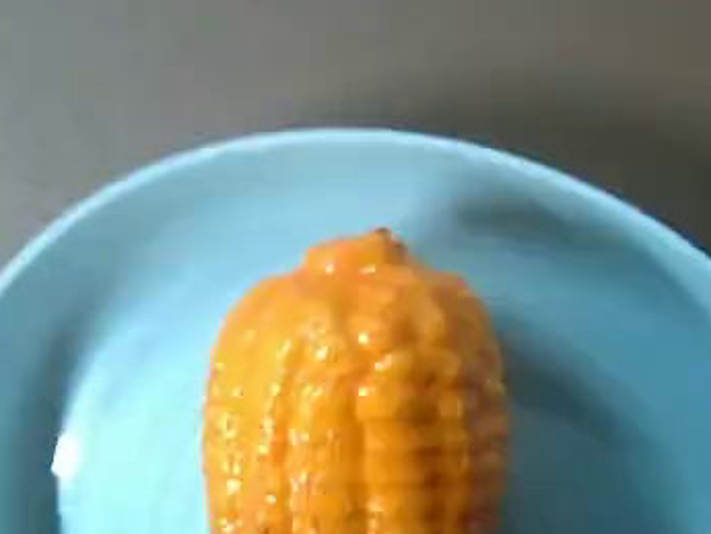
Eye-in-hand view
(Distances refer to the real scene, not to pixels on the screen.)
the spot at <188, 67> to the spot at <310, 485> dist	0.085 metres
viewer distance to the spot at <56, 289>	0.152 metres
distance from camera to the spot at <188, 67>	0.149 metres
